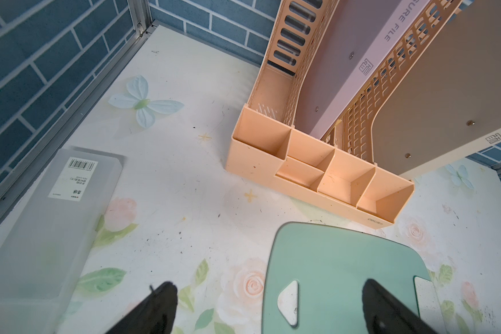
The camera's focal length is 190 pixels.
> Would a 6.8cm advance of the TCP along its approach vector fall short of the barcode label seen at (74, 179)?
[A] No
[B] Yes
B
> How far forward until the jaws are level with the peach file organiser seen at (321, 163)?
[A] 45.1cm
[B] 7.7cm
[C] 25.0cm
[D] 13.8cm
C
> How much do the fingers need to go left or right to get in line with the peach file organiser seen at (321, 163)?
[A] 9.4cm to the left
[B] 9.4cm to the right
B
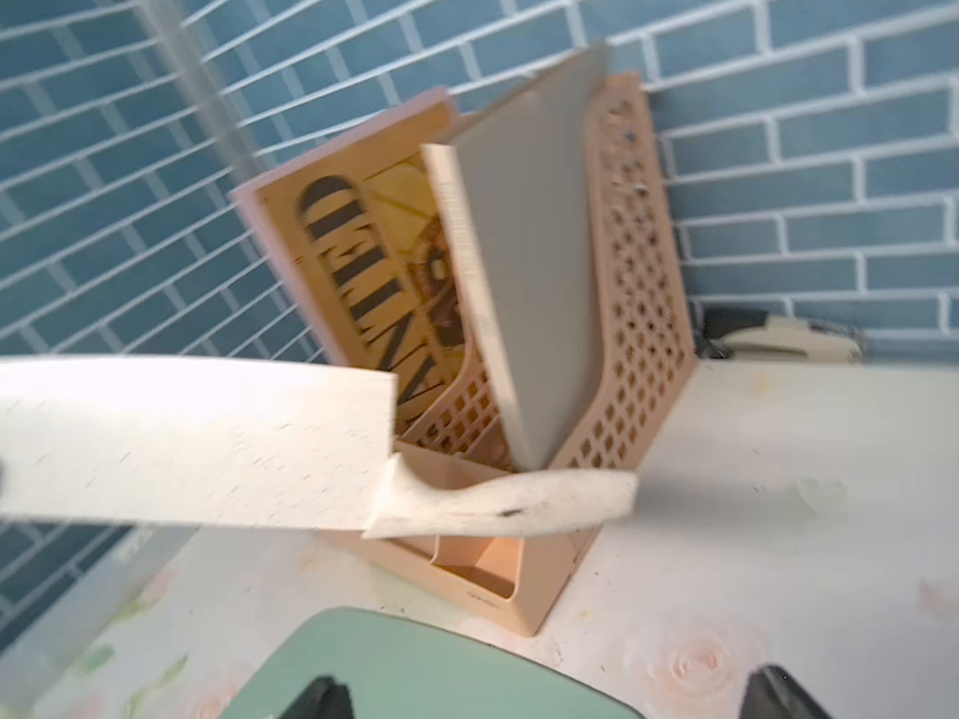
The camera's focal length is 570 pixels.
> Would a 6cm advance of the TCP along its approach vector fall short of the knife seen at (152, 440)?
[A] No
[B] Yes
B
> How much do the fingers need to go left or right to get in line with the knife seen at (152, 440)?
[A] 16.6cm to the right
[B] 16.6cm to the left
B
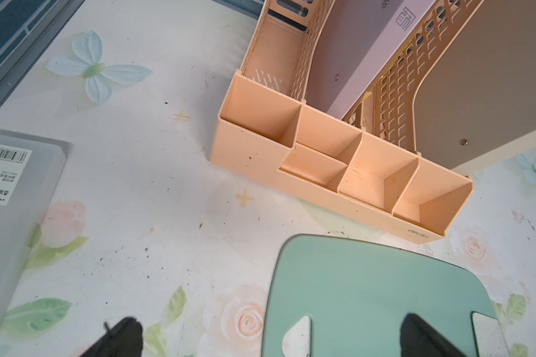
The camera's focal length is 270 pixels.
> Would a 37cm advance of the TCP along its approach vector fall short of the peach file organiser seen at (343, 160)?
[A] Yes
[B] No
B
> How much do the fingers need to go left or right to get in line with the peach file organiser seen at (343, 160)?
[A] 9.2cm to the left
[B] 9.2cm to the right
B
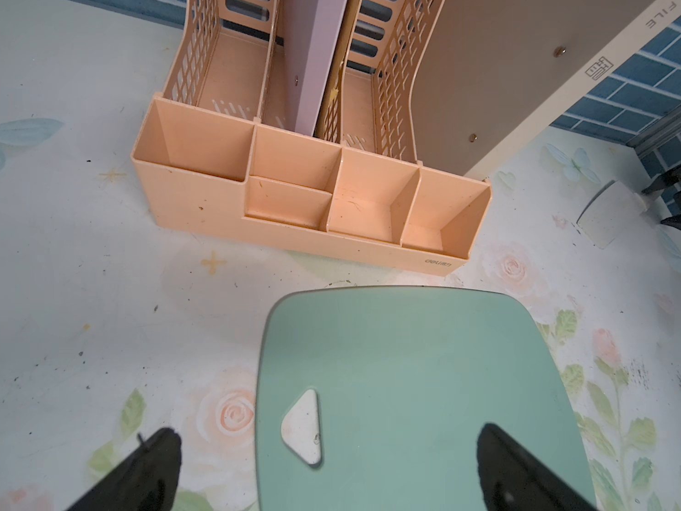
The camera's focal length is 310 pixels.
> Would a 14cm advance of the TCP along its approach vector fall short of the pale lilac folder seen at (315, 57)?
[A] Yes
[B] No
A
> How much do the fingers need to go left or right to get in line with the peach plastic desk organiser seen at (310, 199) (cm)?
1.6cm to the left
